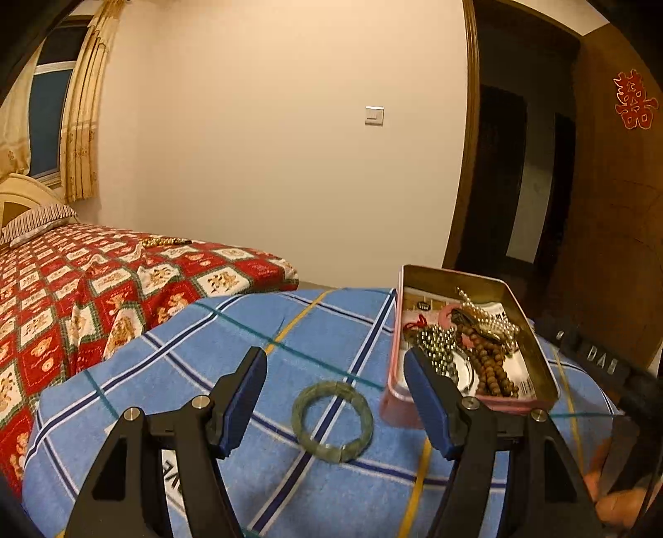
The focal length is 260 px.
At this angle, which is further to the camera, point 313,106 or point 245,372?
point 313,106

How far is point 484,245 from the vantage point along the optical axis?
97.58 inches

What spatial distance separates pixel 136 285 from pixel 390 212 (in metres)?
1.096

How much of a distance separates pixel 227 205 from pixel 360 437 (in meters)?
1.488

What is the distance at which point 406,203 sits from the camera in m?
1.126

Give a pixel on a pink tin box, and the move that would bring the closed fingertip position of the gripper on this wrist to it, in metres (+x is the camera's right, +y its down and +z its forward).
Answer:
[398,315], offset (0.057, -0.009, 0.088)

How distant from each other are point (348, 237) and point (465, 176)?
2.169ft

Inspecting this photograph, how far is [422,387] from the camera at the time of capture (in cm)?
9.3

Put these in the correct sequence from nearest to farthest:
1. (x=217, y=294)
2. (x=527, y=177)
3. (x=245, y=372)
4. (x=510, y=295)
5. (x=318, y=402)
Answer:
(x=245, y=372)
(x=318, y=402)
(x=510, y=295)
(x=217, y=294)
(x=527, y=177)

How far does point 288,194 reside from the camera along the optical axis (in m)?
1.249

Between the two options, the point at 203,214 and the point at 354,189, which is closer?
the point at 354,189

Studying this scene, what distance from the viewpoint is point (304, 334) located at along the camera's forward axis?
0.245m

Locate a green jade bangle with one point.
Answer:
(332, 422)

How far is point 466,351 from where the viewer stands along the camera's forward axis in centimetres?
22.6

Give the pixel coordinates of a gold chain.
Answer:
[164,241]

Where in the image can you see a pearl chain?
(493, 319)

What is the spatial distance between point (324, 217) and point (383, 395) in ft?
3.816

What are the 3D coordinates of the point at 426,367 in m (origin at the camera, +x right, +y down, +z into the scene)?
(0.038, 0.034, 0.097)

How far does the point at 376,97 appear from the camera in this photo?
3.082 ft

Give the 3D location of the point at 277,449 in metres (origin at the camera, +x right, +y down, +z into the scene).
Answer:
(-0.038, 0.109, 0.142)

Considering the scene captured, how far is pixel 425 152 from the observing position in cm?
100.0

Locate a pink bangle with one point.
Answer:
(446, 313)

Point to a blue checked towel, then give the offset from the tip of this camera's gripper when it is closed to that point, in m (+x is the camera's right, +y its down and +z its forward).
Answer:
[207, 352], offset (-0.113, 0.025, 0.073)
